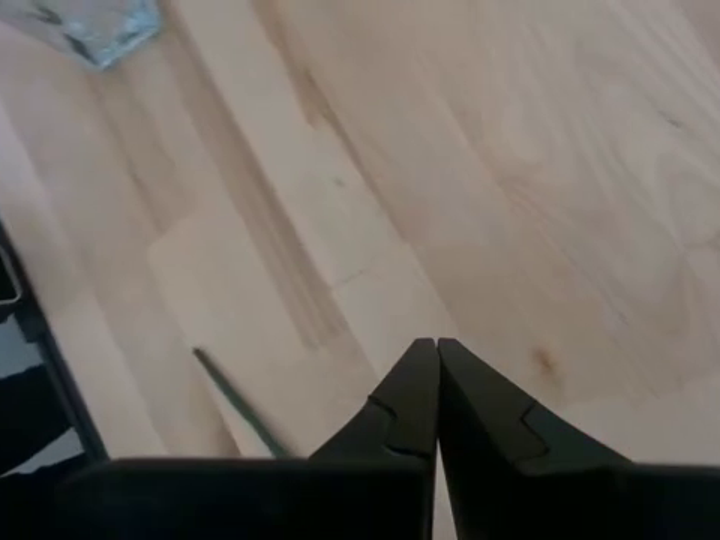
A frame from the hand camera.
> Depth-wise, the surface at (626, 93) or the surface at (396, 305): which comes first?
The surface at (626, 93)
> Find the depth of the surface at (438, 122).
~218 millimetres
> What distance is the surface at (303, 33) from the camera at?
~242 millimetres
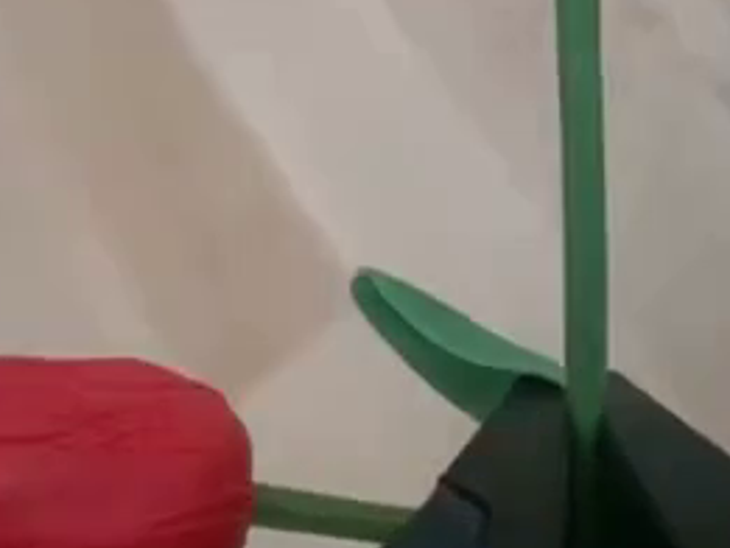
> Depth-wise, the surface at (253, 543) or the surface at (675, 306): which comes first?
The surface at (675, 306)
> Find the depth of the surface at (160, 26).
~247 millimetres
> What distance is the surface at (314, 12) from the camera at?
~231 millimetres
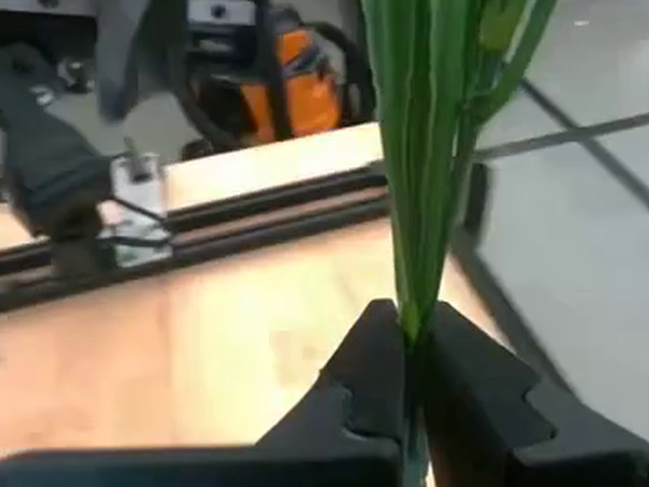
> Depth-wise, the surface at (199, 202) or the surface at (406, 93): which comes first?
The surface at (406, 93)
> Find the depth of the surface at (144, 42).
~208 millimetres
> What distance is the surface at (611, 369) from the camera at?
~1500 millimetres
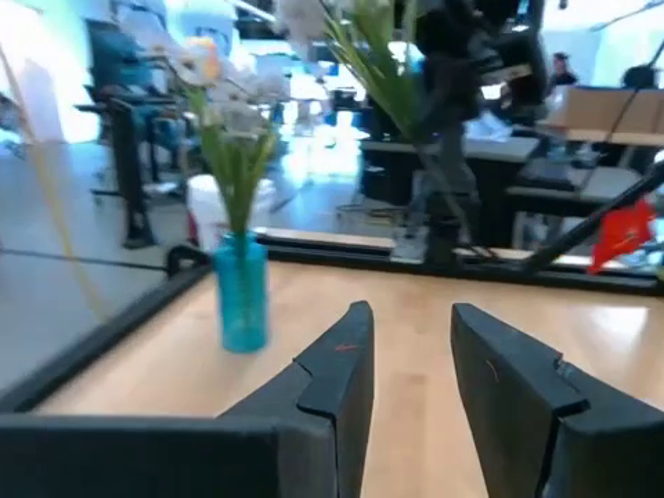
> Depth-wise, the surface at (426, 396) or the surface at (64, 237): which comes first?
The surface at (426, 396)
> Find the depth of the surface at (336, 222).
~3788 millimetres
> What distance is the surface at (121, 143) from the camera at?
~3527 millimetres
